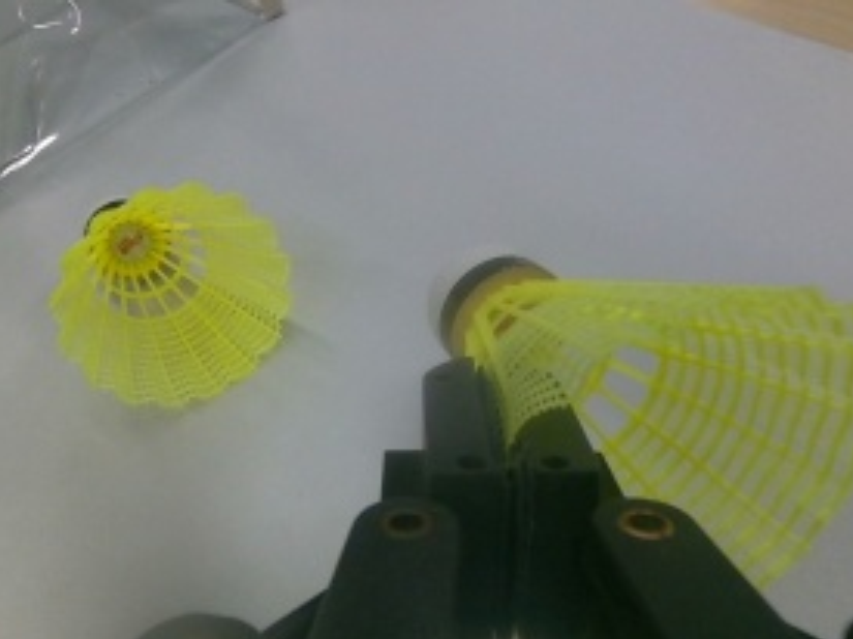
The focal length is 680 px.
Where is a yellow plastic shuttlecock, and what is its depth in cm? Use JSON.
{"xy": [172, 299], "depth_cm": 22.1}
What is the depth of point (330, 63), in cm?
29.6
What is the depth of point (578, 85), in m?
0.265
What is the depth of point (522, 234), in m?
0.226
